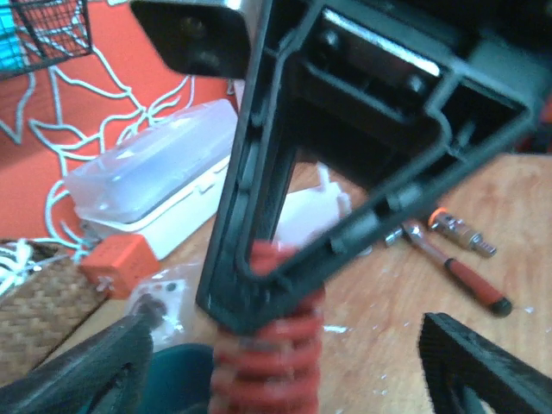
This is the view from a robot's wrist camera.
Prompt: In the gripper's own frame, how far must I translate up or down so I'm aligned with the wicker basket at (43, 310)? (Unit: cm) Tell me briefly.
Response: You'd move 17.4 cm down.

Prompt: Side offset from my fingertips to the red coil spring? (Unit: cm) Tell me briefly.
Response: Roughly 0.4 cm left.

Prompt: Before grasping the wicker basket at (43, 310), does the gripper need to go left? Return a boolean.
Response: True

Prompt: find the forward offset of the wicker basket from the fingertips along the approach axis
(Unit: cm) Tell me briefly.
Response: It's 19.6 cm.

